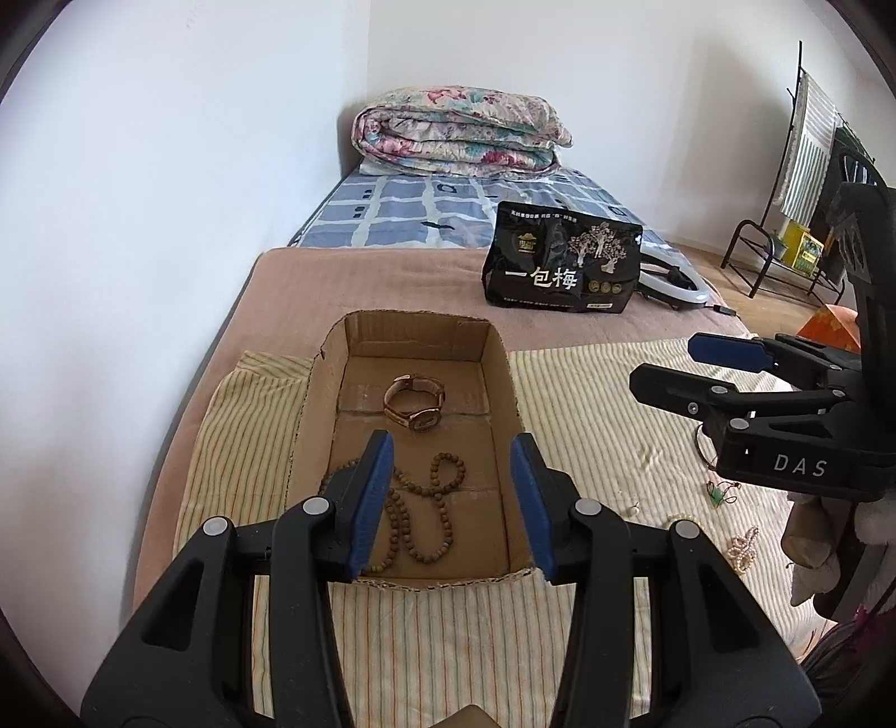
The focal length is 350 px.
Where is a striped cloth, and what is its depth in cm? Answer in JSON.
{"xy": [493, 620], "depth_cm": 20.5}
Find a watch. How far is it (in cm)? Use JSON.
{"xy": [418, 420], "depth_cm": 31.1}
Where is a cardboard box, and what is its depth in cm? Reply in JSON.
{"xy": [371, 347], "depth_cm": 37.9}
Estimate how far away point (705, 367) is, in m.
0.425
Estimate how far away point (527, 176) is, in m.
1.092
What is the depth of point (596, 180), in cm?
152.2
